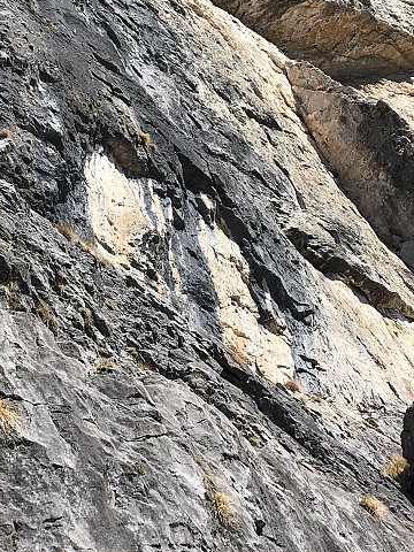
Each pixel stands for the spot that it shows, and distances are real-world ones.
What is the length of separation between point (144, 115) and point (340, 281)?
5343 millimetres

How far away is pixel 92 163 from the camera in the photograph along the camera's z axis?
1367 centimetres

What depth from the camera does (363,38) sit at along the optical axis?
2861 centimetres

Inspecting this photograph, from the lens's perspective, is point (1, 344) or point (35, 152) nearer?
point (1, 344)

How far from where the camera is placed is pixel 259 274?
1541cm

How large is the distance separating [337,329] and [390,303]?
253 cm

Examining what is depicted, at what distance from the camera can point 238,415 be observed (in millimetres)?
11426

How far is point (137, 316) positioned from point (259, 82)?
13291 mm

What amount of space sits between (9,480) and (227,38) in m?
18.7

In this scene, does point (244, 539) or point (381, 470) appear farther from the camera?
point (381, 470)

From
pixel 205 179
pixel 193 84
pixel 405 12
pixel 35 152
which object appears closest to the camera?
pixel 35 152

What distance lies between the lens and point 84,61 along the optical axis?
15.6 m

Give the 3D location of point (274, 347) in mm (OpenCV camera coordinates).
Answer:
(1098, 1174, 14422)

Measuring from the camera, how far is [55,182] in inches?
487

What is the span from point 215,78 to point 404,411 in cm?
946

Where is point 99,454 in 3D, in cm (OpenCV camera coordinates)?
(-108, 177, 862)

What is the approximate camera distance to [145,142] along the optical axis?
1492 cm

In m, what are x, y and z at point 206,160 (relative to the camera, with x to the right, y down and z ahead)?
(-0.01, -2.23, 16.42)

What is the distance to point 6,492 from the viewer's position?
7465 millimetres

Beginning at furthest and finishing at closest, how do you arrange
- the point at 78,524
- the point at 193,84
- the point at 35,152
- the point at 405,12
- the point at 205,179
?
the point at 405,12, the point at 193,84, the point at 205,179, the point at 35,152, the point at 78,524

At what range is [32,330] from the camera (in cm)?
952

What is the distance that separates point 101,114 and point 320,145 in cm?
986

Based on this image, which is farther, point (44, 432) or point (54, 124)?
point (54, 124)
